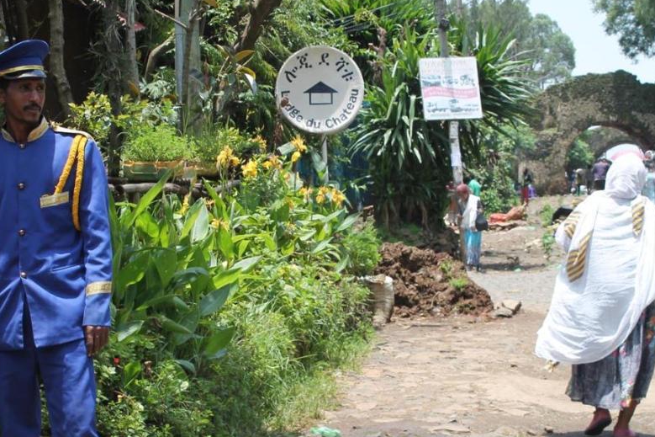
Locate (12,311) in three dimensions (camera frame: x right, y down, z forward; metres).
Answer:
(-1.21, 0.36, 4.44)

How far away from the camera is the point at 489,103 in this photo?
19.2m

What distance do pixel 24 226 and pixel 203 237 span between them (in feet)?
10.2

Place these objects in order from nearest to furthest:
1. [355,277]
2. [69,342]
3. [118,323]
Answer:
[69,342]
[118,323]
[355,277]

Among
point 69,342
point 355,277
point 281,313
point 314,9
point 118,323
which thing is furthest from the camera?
point 314,9

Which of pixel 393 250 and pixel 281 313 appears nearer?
pixel 281 313

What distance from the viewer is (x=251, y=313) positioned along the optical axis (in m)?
8.11

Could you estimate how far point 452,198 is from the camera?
17974 millimetres

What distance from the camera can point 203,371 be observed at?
6325 millimetres

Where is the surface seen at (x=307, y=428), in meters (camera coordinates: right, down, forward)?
(-0.12, 1.29, 7.20)

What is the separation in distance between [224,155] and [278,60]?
5635 millimetres

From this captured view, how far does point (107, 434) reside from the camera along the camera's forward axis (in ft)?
17.0

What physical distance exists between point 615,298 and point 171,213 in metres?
2.78

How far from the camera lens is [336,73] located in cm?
1222

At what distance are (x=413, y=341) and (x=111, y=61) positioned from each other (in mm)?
4584

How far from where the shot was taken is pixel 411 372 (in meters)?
9.44

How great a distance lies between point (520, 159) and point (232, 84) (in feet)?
146

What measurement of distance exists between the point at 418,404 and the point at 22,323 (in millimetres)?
4161

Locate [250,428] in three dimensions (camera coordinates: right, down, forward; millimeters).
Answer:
(-443, 1198, 6652)

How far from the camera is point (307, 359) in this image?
29.8ft

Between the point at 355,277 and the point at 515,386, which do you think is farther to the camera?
the point at 355,277

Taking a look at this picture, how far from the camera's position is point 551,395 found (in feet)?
28.5
